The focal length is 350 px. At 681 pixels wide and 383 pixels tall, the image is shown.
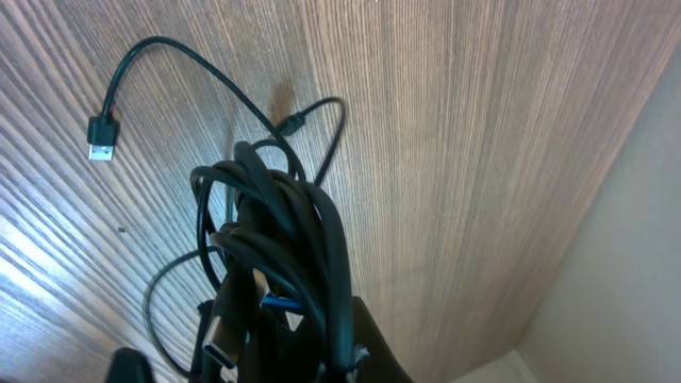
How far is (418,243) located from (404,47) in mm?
236

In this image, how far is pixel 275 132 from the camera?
25.2cm

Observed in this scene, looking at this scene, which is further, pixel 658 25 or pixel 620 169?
pixel 620 169

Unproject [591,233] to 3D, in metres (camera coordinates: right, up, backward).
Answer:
(0.400, -0.066, -0.546)

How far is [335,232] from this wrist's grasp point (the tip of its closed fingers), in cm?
2.3

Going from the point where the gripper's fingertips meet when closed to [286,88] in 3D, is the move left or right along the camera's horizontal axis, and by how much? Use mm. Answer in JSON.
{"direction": "left", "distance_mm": 36}

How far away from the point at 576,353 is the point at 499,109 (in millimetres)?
622

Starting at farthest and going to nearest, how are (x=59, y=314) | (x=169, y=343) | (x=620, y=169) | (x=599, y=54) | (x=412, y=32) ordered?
(x=620, y=169), (x=169, y=343), (x=599, y=54), (x=59, y=314), (x=412, y=32)

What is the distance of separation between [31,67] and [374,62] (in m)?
0.199

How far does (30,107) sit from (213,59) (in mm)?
103

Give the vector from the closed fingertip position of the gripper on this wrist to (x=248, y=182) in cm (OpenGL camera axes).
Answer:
(-2.8, 3.7, -1.3)

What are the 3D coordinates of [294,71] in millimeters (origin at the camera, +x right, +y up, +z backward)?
(-31, 80, -230)

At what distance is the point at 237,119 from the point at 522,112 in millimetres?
268

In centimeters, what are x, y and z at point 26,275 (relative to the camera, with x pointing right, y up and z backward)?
(-23.2, -6.1, -25.2)

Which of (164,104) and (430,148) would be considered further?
(430,148)

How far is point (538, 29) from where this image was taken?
0.917 ft

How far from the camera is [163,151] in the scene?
23.1cm

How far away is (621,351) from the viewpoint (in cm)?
57.4

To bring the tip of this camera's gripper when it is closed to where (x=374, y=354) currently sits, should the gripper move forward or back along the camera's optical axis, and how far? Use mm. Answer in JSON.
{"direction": "back", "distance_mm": 33}

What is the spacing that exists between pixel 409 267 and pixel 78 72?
0.375 meters

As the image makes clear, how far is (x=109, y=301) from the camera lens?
29.6 cm

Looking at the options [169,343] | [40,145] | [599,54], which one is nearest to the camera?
[40,145]

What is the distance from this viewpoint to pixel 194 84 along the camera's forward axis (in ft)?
0.697

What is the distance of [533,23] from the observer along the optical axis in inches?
10.80

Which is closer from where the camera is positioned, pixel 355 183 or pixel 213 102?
pixel 213 102

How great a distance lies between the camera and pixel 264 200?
0.105 m

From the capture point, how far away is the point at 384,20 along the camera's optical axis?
0.755ft
